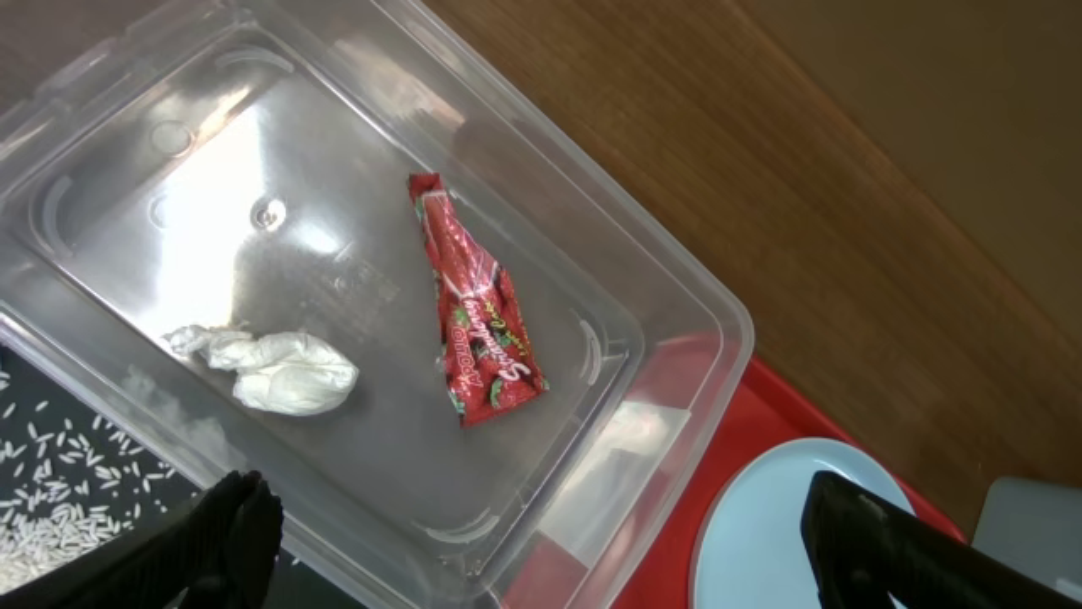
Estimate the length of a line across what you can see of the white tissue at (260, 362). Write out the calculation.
Real size ≈ 3.2 cm
Endpoints: (257, 407), (262, 336)
Size in the image = √((262 - 257)² + (407 - 336)²) = 71 px
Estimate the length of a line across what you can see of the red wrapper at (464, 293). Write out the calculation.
Real size ≈ 13.6 cm
Endpoints: (422, 174), (506, 411)
Size in the image = √((506 - 422)² + (411 - 174)²) = 251 px
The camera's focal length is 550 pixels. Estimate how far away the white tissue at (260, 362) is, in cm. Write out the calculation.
Depth = focal length · real size / size in the image = 550 · 3.2 / 71 = 24.8 cm
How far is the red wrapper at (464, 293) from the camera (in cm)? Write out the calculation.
Depth = focal length · real size / size in the image = 550 · 13.6 / 251 = 29.8 cm
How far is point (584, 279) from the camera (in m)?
0.327
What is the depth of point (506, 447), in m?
0.304
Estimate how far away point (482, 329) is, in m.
0.296
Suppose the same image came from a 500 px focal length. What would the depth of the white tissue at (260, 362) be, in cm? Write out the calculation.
Depth = focal length · real size / size in the image = 500 · 3.2 / 71 = 22.5 cm
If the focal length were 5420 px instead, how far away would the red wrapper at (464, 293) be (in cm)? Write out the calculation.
Depth = focal length · real size / size in the image = 5420 · 13.6 / 251 = 293.7 cm
